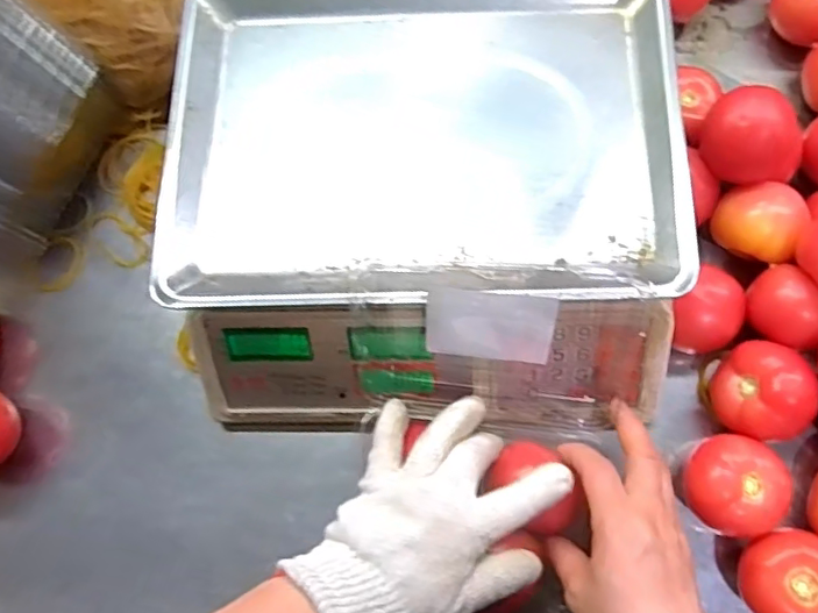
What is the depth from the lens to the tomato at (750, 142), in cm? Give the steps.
Edges: (699, 136), (802, 135)
Real size parallel to the image plane ~ 7.5 cm
Size in the image = sqrt((802 - 699)**2 + (136 - 135)**2) = 103 px
Focal length ~ 650 px
Depth = focal length * real size / size in the image = 650 * 7.5 / 103 = 47.3 cm
